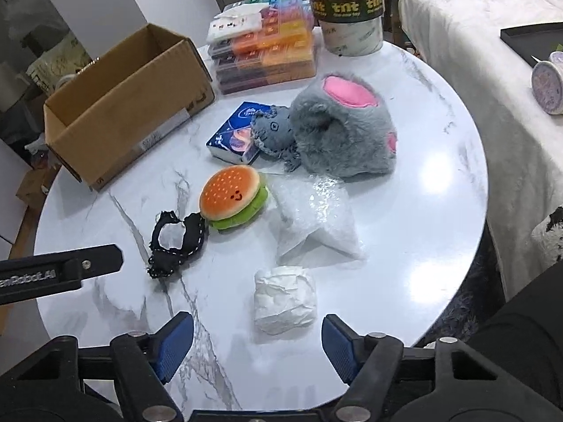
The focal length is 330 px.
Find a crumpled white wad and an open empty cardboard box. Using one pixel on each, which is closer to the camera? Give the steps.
Crumpled white wad: at (283, 300), depth ≈ 22.0 cm
Open empty cardboard box: at (128, 102), depth ≈ 33.1 cm
Comparison: 22.0 < 33.1
Closer to the camera: crumpled white wad
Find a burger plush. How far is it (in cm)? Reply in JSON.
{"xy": [233, 196], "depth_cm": 27.2}
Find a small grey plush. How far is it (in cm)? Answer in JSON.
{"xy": [272, 131], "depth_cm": 30.6}
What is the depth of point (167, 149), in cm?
38.8
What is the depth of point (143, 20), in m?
0.801
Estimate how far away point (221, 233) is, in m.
0.299
